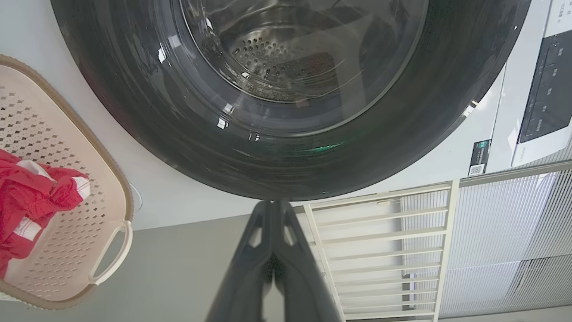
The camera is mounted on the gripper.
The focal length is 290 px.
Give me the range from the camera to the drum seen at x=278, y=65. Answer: It's roughly 42.7 cm from the lens.
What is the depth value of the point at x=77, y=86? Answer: It's roughly 40.9 cm from the lens.
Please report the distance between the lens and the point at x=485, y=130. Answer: The camera is 39.1 cm from the point at x=485, y=130.
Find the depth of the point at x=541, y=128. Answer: Roughly 38.7 cm from the viewpoint.
